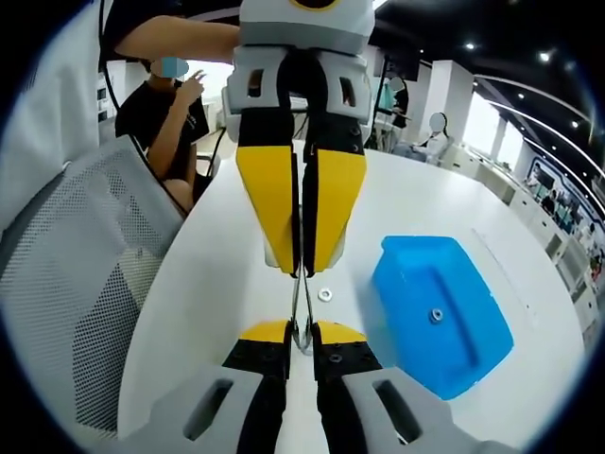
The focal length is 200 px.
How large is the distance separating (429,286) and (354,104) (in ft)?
0.757

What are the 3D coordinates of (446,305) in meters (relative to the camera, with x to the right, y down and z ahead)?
(0.175, 0.091, 0.188)

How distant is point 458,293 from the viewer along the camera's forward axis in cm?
18.8

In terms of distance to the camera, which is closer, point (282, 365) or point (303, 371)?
point (282, 365)

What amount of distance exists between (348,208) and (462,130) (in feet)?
16.011

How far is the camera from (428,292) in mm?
205

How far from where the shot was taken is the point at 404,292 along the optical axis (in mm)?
154

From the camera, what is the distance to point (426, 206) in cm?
38.4

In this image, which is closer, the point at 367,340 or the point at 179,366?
the point at 179,366

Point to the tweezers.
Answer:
(300, 298)

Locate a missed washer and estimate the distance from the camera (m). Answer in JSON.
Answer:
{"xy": [326, 296], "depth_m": 0.195}

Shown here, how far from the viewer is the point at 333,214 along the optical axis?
0.070 metres

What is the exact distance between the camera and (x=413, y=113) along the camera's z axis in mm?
3341

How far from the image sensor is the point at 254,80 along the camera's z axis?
0.077 m

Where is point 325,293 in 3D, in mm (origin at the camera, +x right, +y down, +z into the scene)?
(22, 64, 198)

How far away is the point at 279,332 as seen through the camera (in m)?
0.088

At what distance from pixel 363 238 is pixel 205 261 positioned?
20.9 centimetres

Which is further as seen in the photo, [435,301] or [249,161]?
[435,301]

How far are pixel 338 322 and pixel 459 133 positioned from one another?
15.735ft
